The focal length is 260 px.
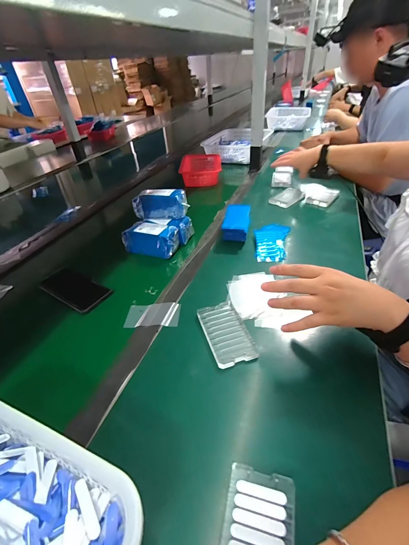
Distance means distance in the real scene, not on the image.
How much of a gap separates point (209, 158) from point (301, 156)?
389mm

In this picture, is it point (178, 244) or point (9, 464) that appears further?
point (178, 244)

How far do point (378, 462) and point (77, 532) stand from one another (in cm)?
32.4

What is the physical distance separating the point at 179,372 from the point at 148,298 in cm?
18.4

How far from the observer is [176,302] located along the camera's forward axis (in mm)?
516

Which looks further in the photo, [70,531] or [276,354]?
[276,354]

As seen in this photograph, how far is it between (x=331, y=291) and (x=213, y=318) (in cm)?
20.2

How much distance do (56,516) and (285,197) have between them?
840 mm

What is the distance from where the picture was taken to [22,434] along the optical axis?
0.938ft

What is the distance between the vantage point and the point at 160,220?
26.59 inches

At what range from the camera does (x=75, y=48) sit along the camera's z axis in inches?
44.76

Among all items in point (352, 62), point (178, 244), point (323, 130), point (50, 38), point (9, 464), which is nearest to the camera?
point (9, 464)

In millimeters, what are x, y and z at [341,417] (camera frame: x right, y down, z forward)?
(183, 193, 351)

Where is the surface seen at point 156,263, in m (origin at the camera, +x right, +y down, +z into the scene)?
(-0.118, -0.022, 0.642)

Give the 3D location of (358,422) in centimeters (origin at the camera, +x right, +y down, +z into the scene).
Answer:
(19.9, 19.4, 34.2)

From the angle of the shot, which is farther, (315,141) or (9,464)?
(315,141)

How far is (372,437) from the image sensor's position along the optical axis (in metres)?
0.325

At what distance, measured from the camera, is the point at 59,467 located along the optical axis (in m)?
0.271

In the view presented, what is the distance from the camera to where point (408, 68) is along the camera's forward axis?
0.390m

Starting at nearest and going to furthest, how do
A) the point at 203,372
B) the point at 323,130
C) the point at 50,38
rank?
1. the point at 203,372
2. the point at 50,38
3. the point at 323,130

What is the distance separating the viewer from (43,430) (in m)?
0.277

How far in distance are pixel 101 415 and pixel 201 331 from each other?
19.4 cm

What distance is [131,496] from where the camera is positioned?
0.756ft
